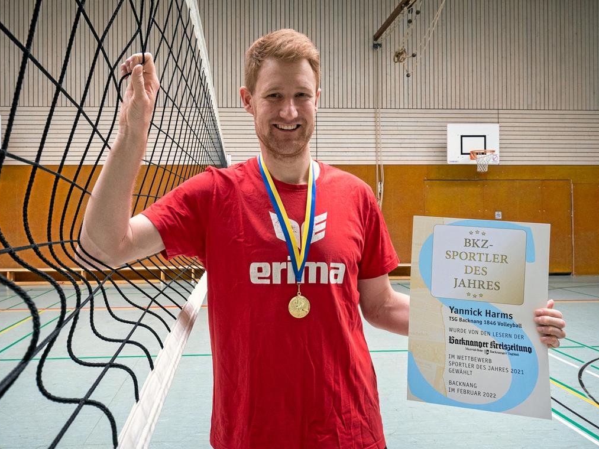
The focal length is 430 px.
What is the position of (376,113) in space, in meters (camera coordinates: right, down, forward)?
(1.85, -2.65, 10.22)

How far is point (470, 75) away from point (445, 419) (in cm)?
936

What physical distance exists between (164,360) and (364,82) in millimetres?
9856

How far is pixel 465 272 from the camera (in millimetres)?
1240

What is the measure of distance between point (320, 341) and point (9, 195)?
1042 centimetres

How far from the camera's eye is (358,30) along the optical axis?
33.5 ft

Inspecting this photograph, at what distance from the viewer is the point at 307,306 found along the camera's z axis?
124cm

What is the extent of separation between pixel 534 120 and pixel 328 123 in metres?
5.09

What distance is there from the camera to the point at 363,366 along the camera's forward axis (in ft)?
4.27

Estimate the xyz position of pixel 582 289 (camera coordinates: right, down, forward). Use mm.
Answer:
(5641, 1293, 8535)

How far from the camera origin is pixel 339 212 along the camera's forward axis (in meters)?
1.34

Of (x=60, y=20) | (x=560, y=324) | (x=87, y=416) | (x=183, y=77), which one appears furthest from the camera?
(x=60, y=20)

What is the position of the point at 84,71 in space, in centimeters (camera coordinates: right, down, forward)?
(-484, -346, 964)

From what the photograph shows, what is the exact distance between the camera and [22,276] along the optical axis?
9660 millimetres

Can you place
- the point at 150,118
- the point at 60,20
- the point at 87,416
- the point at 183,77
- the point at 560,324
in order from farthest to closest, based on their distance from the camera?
the point at 60,20, the point at 87,416, the point at 183,77, the point at 560,324, the point at 150,118

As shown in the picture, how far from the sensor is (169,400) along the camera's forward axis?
11.1 ft

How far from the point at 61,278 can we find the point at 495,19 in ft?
37.9

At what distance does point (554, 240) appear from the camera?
1043 cm

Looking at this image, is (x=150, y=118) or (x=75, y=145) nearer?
(x=150, y=118)

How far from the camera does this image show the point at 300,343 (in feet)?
3.99

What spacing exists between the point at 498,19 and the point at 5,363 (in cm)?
1181

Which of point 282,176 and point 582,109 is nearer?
point 282,176
